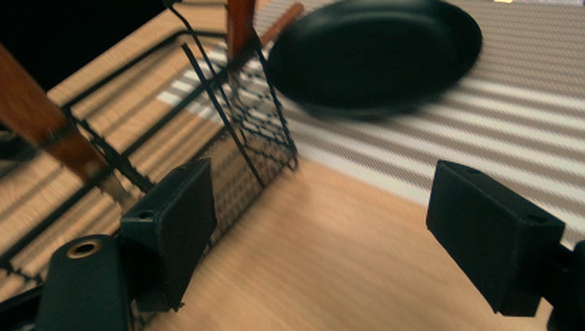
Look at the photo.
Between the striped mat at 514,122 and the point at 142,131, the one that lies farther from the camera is the point at 142,131.
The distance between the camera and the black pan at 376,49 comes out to 13 inches.
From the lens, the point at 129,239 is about 3 inches away.
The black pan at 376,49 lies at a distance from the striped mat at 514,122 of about 6 inches.
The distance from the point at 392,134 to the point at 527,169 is 4 inches.
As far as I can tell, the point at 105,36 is 40 inches from the camera.
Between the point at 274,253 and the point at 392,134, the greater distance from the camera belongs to the point at 392,134.
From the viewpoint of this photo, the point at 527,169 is 9 inches away.
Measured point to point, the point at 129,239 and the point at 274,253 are 7 inches apart.
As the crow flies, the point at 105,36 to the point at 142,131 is 35 inches.
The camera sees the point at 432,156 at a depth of 10 inches.
